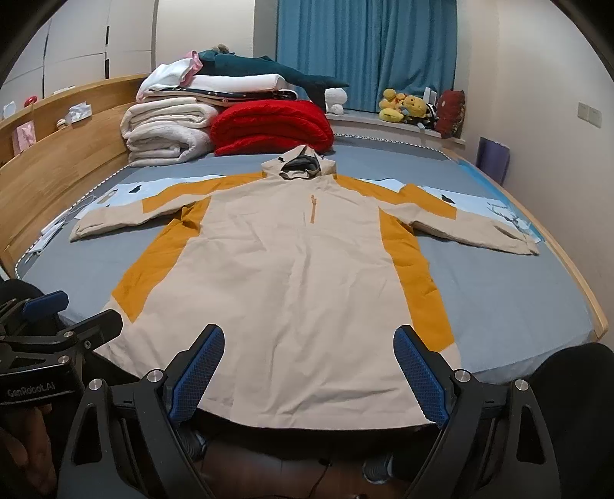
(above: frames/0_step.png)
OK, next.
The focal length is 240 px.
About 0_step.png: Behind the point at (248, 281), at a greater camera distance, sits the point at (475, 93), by 594 millimetres.
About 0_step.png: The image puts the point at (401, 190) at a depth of 685 millimetres.
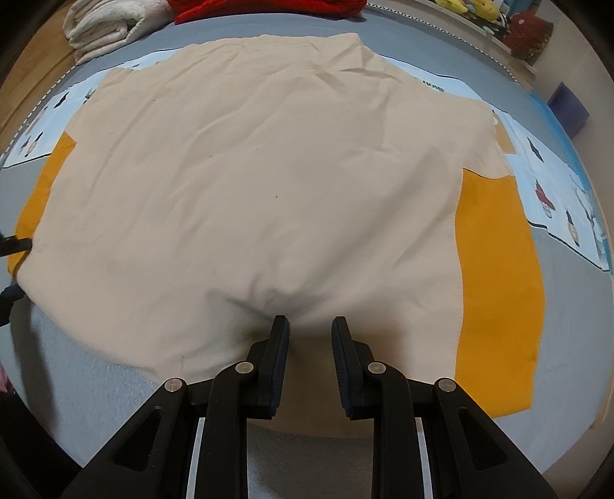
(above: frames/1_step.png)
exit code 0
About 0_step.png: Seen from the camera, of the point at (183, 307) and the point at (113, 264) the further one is the point at (113, 264).
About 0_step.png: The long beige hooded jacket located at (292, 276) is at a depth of 393 millimetres.
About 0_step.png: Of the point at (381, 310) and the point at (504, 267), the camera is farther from the point at (504, 267).
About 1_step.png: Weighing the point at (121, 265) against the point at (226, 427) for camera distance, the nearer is the point at (226, 427).
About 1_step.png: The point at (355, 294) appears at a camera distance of 137 millimetres.
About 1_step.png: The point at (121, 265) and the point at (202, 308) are 79 millimetres apart.
